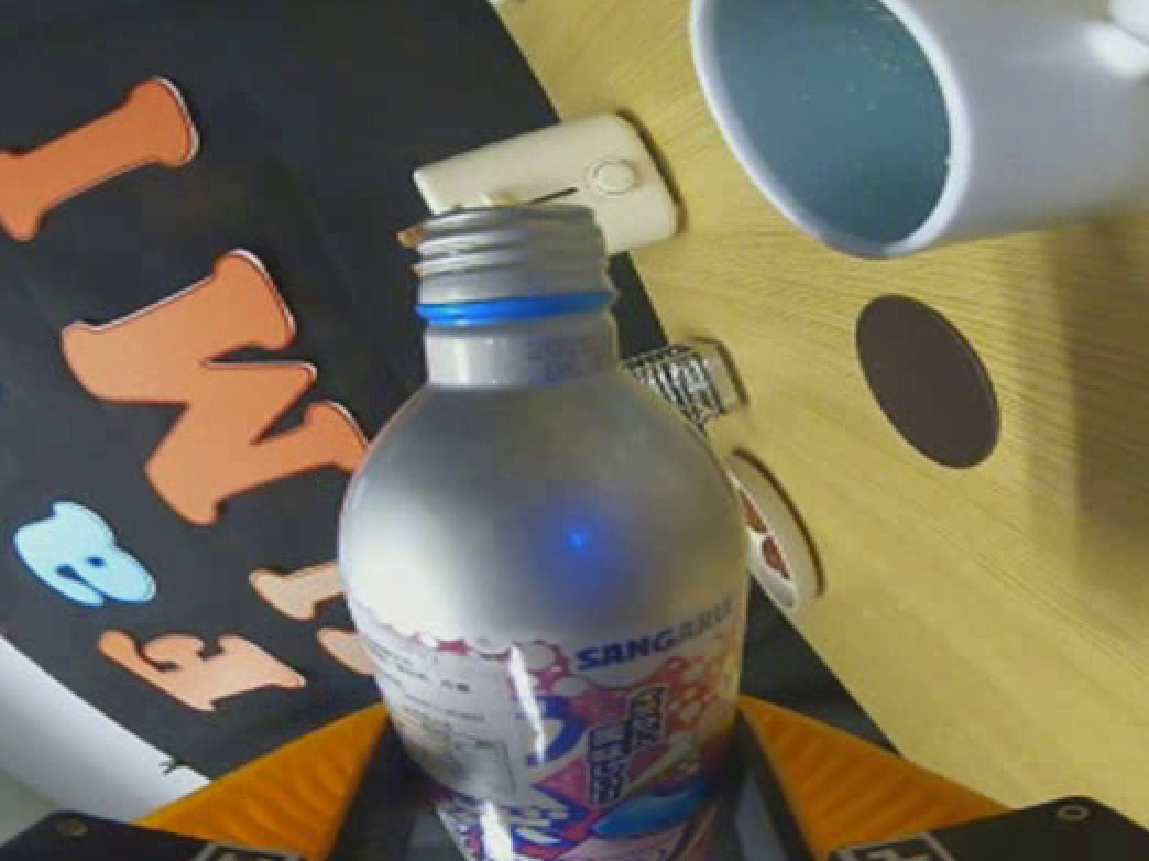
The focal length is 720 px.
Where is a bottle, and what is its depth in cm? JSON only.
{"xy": [542, 529], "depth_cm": 8.8}
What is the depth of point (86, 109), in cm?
59.5
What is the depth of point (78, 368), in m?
0.775
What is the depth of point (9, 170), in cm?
60.7
